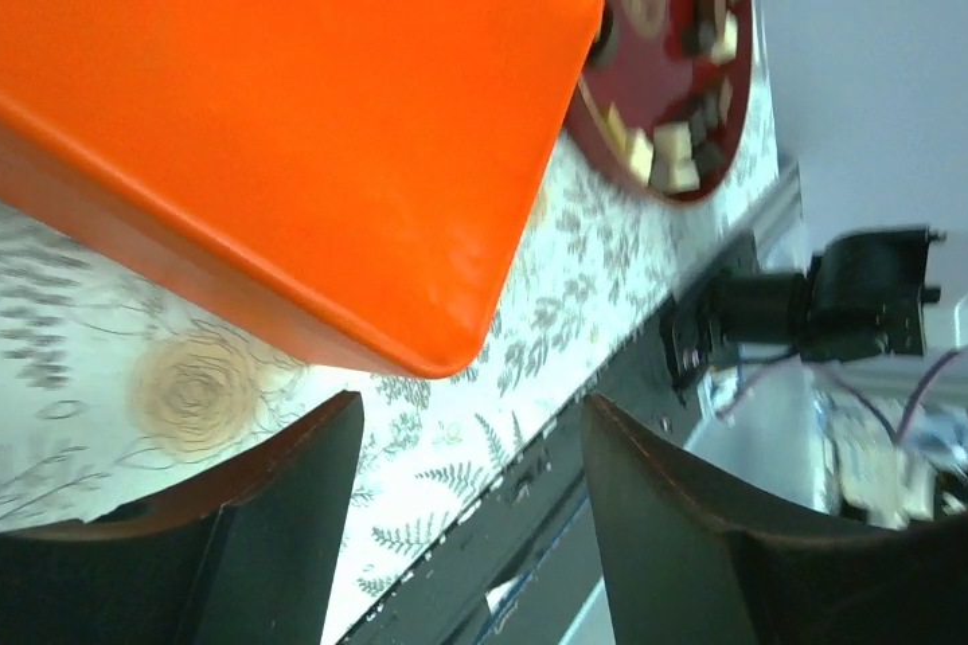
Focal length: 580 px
Operator: Could you tell me how far to the left or right the red plate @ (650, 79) is from the fingers?
Robot: My estimate is 115 millimeters right.
Operator: Is the red plate beyond where the jaws end up after a 400 millimeters advance along their pointing direction? (yes/no)
Robot: No
Operator: What is the current distance between the fingertips and the orange box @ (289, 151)?
Robot: Something like 74 millimeters.
